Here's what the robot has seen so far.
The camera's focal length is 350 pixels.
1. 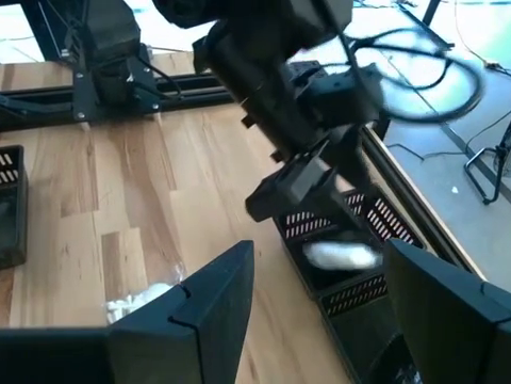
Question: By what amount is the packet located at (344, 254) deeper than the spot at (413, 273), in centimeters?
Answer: about 29.6 cm

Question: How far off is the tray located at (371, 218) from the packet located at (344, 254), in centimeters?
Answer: about 10.8 cm

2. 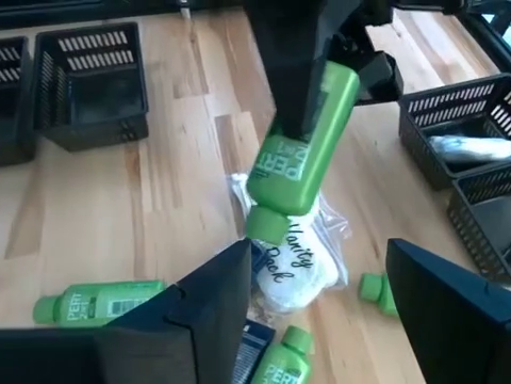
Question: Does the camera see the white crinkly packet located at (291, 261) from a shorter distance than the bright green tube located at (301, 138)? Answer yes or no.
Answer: no

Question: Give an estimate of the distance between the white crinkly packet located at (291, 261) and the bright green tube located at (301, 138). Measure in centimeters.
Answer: about 14.9 cm

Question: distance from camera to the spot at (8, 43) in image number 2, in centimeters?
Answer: about 42.1 cm

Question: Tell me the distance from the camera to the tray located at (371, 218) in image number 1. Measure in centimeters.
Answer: about 46.0 cm

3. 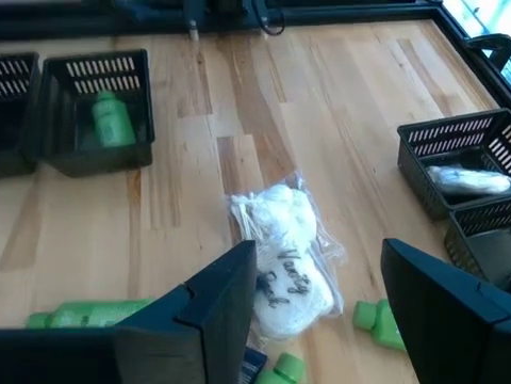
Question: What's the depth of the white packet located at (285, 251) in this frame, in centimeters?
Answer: about 30.5 cm

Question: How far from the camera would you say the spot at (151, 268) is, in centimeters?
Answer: about 33.5 cm

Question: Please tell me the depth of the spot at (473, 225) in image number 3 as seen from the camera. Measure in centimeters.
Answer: about 33.4 cm

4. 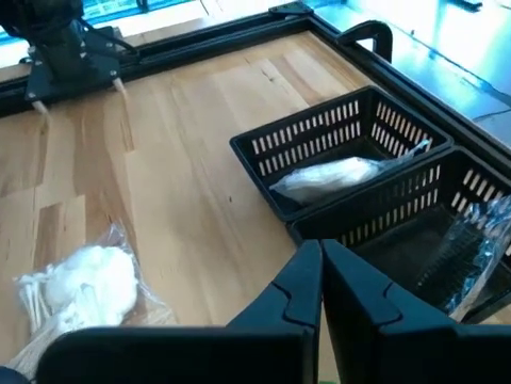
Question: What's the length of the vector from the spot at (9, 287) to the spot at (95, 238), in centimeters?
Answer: about 7.3 cm

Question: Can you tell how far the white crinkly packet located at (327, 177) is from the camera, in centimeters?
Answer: about 24.4 cm

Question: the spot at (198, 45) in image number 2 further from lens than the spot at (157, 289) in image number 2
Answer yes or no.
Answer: yes

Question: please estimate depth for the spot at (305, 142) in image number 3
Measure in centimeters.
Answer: about 42.2 cm

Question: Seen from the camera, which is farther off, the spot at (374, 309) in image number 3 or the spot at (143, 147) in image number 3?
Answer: the spot at (143, 147) in image number 3

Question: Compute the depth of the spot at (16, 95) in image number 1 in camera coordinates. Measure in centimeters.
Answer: about 56.4 cm

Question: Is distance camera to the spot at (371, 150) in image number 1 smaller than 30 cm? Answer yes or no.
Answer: no

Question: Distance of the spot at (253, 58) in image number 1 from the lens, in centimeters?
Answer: about 26.3 cm

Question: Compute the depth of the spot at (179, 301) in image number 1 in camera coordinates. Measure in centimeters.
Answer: about 6.7 cm

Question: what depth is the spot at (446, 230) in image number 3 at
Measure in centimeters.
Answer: about 32.3 cm

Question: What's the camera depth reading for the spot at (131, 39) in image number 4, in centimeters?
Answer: about 61.9 cm

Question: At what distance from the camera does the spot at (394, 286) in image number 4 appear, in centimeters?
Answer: about 6.9 cm

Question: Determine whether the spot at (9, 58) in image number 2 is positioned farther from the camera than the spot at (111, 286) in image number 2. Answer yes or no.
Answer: yes

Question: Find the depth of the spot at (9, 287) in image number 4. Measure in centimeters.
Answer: about 30.5 cm

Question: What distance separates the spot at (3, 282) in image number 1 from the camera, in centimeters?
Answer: about 39.6 cm

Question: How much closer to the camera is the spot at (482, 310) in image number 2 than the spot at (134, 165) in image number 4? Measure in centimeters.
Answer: 33.3 cm

